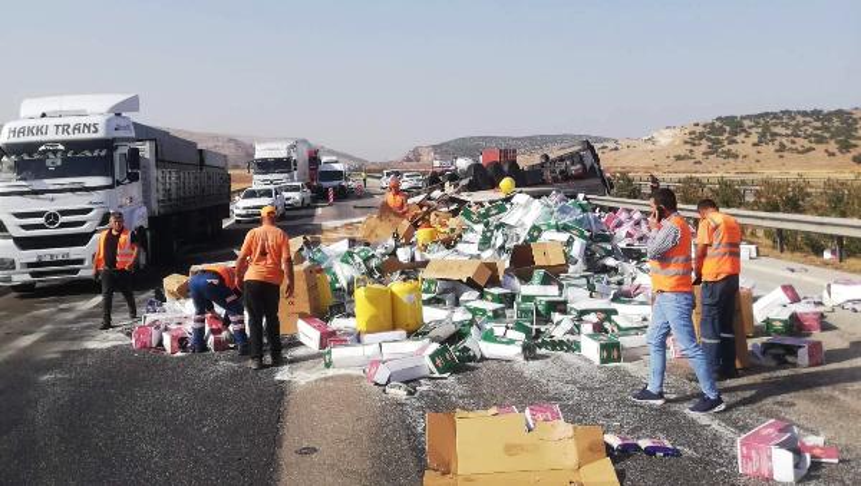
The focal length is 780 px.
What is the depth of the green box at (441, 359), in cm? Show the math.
Endpoints: (424, 359), (458, 359)
Real size: about 32.6 cm
Size in pixels = 458 - 424 = 34 px
Distance = focal length * real size / size in pixels = 780 * 32.6 / 34 = 747.9 cm
